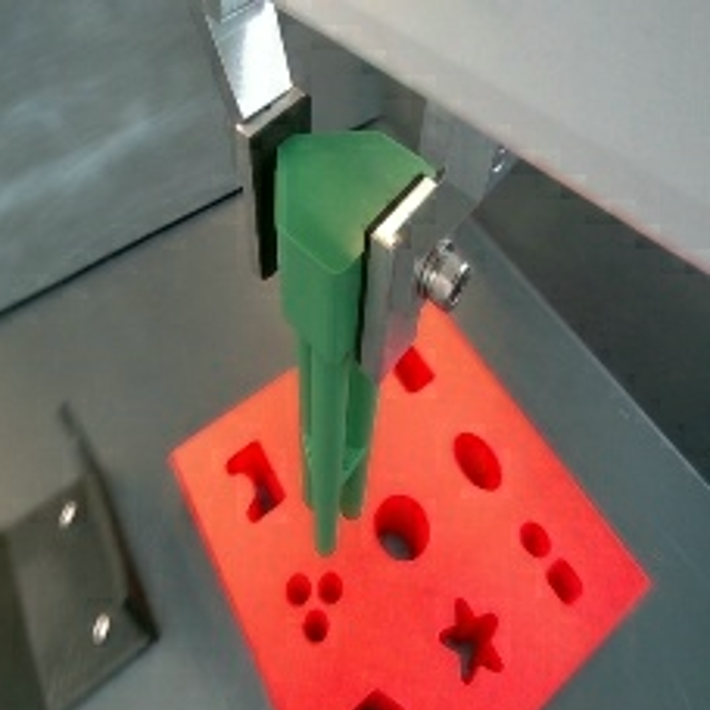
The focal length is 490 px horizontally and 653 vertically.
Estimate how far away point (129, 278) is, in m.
0.483
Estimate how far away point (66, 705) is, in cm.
31.6
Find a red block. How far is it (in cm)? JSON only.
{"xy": [506, 577], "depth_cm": 30.6}
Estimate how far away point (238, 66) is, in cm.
12.1
